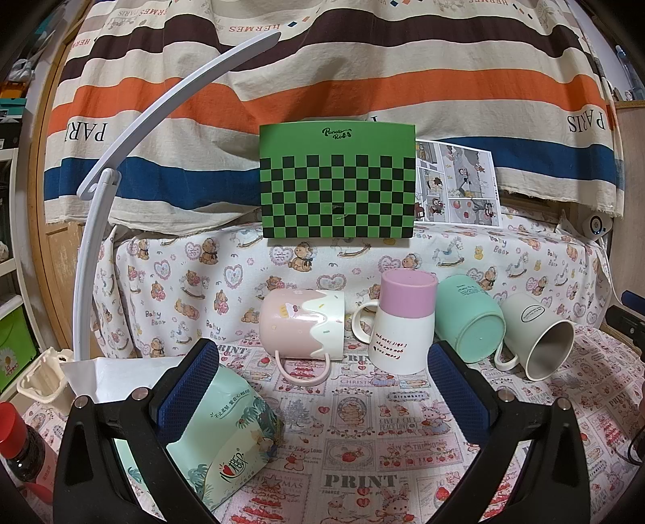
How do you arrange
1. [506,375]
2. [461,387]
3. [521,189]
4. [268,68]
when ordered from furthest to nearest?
[521,189] → [268,68] → [506,375] → [461,387]

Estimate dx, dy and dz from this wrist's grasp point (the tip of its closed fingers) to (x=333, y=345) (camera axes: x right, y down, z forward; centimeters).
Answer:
(1.4, 4.6, 12.4)

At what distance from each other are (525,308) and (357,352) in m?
0.24

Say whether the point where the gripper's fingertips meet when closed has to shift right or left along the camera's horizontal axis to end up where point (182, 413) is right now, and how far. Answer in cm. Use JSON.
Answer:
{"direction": "left", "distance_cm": 5.0}

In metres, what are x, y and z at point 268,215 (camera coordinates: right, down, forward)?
(-0.060, -0.062, 0.276)

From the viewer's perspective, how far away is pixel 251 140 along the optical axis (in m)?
0.32

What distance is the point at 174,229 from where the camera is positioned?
30.9cm

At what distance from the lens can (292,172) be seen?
0.845 ft

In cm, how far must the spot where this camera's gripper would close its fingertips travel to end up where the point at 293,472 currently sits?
12.4

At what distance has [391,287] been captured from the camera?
0.815ft

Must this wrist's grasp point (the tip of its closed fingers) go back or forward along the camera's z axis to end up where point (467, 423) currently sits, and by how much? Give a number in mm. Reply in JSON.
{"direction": "back", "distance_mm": 66}

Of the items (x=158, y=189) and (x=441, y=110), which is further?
(x=441, y=110)

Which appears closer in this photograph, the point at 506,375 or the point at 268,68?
the point at 506,375

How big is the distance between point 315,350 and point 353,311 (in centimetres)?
8.9

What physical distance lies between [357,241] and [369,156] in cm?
10.2

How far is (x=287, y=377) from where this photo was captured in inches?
9.50

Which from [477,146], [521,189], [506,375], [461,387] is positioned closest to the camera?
[461,387]

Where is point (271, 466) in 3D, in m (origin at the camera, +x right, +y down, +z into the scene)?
(-0.039, 0.156, 0.147)

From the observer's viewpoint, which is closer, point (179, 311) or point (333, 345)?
point (333, 345)

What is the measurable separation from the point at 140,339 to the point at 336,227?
36.8 centimetres

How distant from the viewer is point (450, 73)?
0.30m

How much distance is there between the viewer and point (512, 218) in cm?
38.1

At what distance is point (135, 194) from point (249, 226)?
0.19 metres

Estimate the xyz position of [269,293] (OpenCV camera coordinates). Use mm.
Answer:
(-61, 28, 287)

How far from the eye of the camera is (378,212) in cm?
26.9

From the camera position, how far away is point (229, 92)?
281 mm

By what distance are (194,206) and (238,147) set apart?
11.0 centimetres
